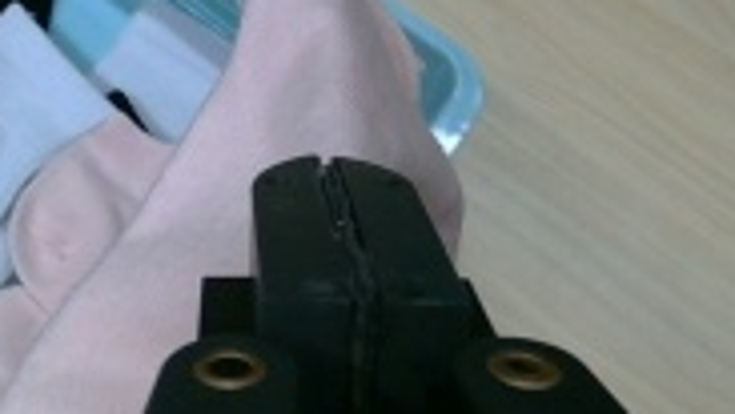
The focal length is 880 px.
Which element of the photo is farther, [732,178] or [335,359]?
[732,178]

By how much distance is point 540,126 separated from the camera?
367 millimetres

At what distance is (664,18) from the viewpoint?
0.39 meters

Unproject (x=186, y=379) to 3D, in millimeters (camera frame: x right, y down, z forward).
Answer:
(-15, 14, 70)

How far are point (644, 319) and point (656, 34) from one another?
0.397 feet

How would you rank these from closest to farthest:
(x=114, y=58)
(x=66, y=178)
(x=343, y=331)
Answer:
(x=343, y=331) < (x=66, y=178) < (x=114, y=58)

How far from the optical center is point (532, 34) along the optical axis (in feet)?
1.24

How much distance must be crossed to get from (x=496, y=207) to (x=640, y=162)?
2.44 inches

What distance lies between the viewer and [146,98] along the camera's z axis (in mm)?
345

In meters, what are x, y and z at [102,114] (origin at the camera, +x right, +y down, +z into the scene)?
(-0.100, -0.035, 0.319)

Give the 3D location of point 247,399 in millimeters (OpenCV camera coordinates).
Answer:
(-9, 15, 68)

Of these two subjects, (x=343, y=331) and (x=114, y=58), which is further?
(x=114, y=58)

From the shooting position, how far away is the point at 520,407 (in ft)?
0.23

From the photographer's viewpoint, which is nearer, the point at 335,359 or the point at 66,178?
the point at 335,359

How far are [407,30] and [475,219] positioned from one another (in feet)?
0.33

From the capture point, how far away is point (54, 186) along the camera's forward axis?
301mm

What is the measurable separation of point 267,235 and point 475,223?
26.8cm

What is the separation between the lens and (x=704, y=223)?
36.3cm

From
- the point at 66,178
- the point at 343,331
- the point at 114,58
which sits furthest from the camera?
the point at 114,58

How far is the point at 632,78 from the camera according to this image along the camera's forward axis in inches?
14.82

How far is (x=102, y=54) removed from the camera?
35.3cm

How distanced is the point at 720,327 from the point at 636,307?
0.03 m

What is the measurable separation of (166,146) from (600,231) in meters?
0.17
